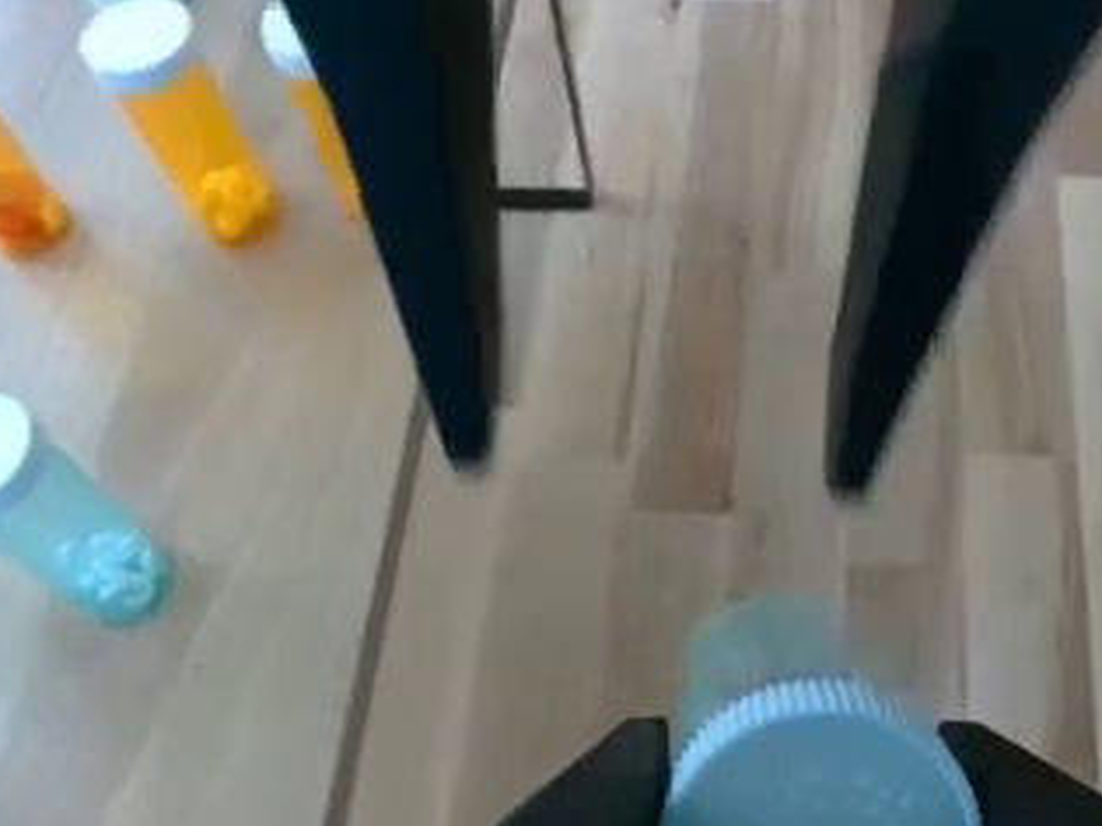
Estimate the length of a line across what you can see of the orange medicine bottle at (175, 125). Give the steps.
Real size ≈ 2.3 cm
Endpoints: (148, 144), (223, 92)
Apparent size = √((223 − 148)² + (144 − 92)²) = 91 px
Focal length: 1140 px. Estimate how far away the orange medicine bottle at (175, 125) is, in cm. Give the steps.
Distance from the camera = focal length × real size / apparent size = 1140 × 2.3 / 91 = 28.8 cm
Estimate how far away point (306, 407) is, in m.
0.291
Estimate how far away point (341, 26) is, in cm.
8.6
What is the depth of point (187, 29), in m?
0.266
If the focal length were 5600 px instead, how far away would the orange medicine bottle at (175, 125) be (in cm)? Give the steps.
Distance from the camera = focal length × real size / apparent size = 5600 × 2.3 / 91 = 141.5 cm
